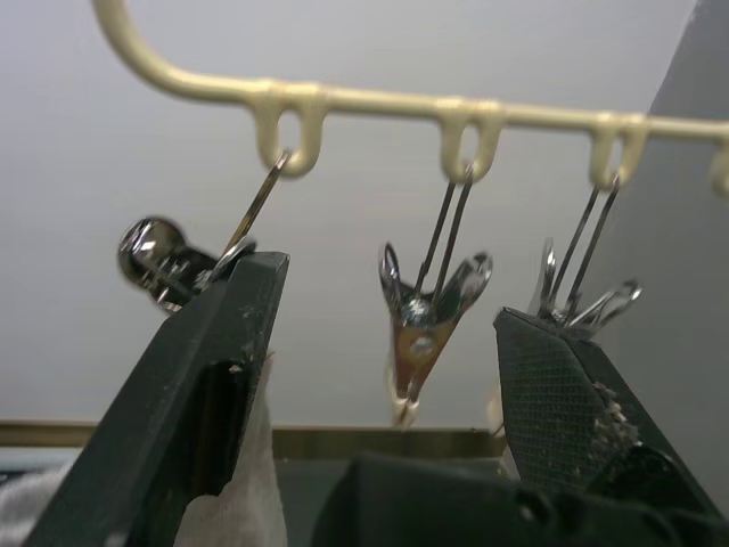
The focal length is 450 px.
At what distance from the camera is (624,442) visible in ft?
0.21

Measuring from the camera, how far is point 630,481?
63mm

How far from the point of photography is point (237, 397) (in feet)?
0.21

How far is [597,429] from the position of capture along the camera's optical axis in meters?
0.07

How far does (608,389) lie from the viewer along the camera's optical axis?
0.232 ft

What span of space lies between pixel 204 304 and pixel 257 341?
0.044 ft

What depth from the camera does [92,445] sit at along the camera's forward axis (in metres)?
0.06

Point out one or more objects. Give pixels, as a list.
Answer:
- end clip (158,261)

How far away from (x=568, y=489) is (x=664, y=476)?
0.048 feet

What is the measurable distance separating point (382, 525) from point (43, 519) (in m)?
0.04

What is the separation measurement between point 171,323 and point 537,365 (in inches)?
2.67

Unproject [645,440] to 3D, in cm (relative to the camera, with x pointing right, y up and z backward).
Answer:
(4.0, -2.4, -6.2)

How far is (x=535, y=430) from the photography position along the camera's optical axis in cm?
8.2

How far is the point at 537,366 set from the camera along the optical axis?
8.7 centimetres

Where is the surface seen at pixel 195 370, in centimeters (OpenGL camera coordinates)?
(-2.4, -1.4, -6.2)
